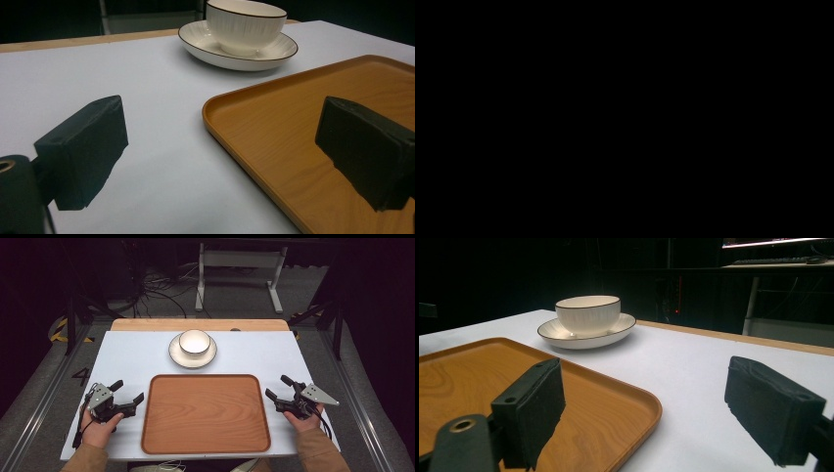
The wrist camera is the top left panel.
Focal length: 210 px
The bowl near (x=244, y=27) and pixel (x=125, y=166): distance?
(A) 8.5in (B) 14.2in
(A)
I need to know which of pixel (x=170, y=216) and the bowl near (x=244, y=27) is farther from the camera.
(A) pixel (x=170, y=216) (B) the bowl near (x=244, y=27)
(B)
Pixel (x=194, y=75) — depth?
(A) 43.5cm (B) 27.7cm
(B)
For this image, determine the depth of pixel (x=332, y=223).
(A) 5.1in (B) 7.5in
(A)
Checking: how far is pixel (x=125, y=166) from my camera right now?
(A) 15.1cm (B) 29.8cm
(A)
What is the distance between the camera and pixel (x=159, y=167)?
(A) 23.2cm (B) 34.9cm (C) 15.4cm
(C)
